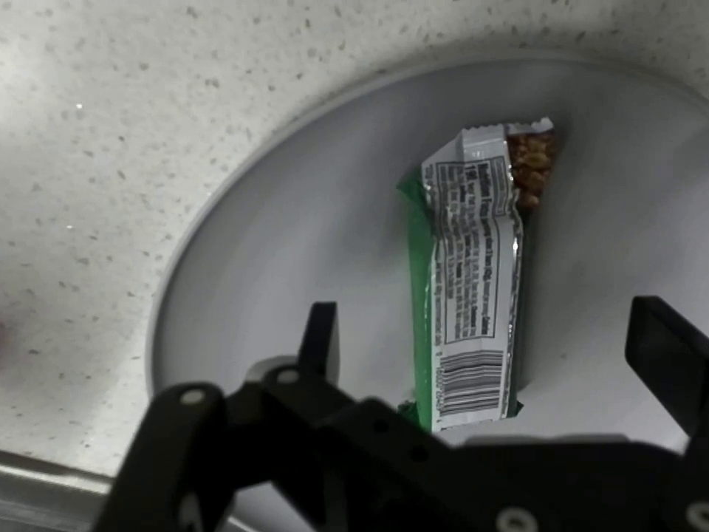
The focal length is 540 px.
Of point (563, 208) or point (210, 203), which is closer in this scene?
point (210, 203)

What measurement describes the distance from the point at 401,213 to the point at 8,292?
0.145 meters

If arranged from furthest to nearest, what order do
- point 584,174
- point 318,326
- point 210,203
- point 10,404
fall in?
point 10,404
point 584,174
point 210,203
point 318,326

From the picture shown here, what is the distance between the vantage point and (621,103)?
0.576 feet

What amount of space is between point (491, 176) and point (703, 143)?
0.079 m

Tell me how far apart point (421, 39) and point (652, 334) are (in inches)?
4.38

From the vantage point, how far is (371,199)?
19.3cm

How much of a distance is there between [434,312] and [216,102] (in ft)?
0.333

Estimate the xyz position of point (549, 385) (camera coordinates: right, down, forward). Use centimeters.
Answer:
(9.2, 5.7, 25.2)

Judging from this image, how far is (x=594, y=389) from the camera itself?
25.7cm

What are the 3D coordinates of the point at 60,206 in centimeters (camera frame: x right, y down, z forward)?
(-9.8, -2.0, 18.6)

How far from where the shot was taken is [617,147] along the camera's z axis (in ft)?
0.623

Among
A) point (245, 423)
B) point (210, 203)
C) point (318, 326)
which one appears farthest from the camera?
point (210, 203)

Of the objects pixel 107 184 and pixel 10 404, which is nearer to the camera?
pixel 107 184

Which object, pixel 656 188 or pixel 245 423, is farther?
pixel 656 188

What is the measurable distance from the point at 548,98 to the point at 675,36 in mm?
50

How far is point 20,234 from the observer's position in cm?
19.0

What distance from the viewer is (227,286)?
202 mm

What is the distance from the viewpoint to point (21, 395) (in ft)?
0.742

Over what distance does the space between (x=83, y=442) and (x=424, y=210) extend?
7.21 inches

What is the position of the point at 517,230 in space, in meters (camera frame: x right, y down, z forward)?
(0.056, -0.012, 0.181)

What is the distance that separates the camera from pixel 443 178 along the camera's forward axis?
181mm

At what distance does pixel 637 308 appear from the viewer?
0.149 meters
